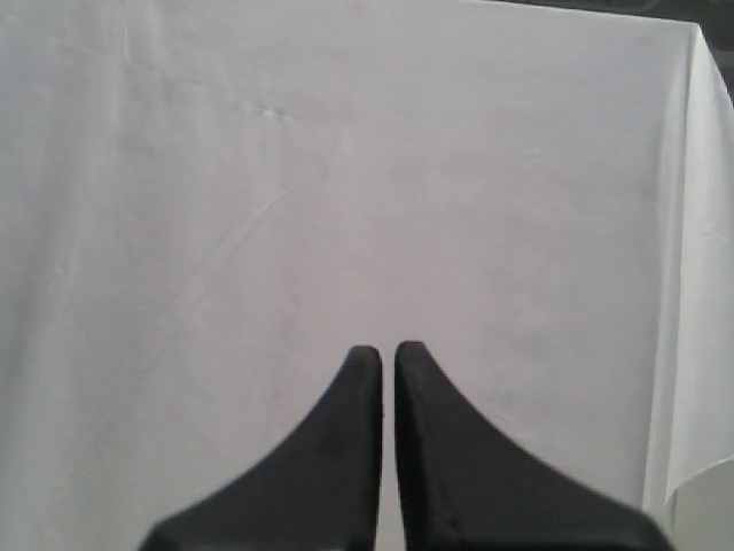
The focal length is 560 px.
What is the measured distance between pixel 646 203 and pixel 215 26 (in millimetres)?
665

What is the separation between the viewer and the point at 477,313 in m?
0.75

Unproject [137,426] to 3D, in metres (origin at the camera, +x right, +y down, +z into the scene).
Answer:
(-0.289, 0.220, 0.721)

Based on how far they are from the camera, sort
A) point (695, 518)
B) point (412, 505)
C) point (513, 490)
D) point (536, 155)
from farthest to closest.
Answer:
1. point (536, 155)
2. point (695, 518)
3. point (412, 505)
4. point (513, 490)

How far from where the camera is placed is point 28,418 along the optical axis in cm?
72.0

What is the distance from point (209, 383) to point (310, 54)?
48.0 cm

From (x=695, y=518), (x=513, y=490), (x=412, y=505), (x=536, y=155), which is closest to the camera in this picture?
(x=513, y=490)

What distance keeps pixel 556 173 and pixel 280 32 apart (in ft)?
1.47

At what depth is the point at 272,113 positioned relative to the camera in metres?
0.80

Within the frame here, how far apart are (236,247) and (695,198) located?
634 mm

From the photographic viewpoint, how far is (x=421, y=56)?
2.732ft

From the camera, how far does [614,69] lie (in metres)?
0.85

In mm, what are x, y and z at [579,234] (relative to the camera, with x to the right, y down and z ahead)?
(298, -25, 791)

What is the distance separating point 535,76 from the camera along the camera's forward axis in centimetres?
83.9

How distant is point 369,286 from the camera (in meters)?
0.75

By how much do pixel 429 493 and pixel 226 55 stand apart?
0.83 metres

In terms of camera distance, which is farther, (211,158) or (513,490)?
(211,158)

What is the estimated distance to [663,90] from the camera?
0.84 metres

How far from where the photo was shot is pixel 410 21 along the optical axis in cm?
84.2

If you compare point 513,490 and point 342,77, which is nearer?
point 513,490

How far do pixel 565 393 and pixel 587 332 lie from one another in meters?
0.09

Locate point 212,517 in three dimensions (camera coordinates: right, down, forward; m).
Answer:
(-0.015, 0.027, 0.058)
